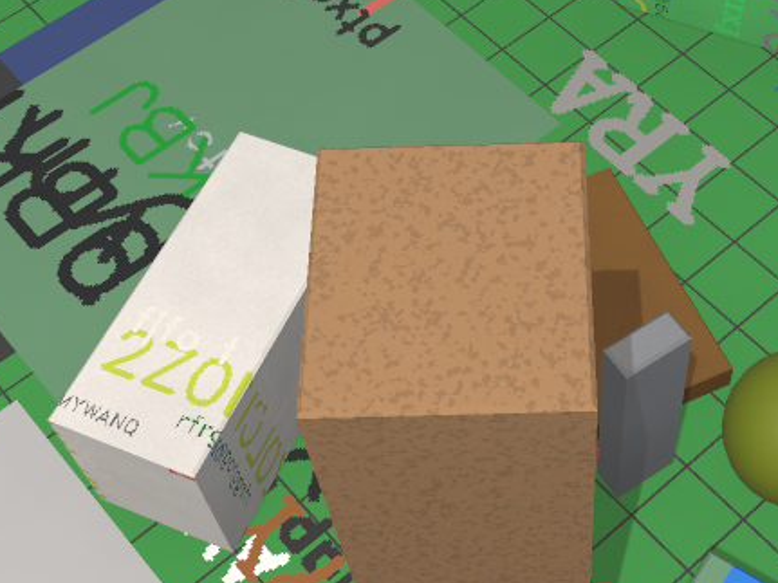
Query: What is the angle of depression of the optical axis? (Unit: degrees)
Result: around 57°
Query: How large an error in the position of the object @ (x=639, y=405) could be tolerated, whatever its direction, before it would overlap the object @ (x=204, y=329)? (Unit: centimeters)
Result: around 7.6 cm
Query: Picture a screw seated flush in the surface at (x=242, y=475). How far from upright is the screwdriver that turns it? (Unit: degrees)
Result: around 90°
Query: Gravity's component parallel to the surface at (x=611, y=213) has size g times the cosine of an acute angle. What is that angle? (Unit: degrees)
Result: around 90°
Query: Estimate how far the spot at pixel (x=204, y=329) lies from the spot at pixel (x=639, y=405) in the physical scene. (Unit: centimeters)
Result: around 10.5 cm
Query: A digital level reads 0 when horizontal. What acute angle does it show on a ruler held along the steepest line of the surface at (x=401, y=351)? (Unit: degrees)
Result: around 0°
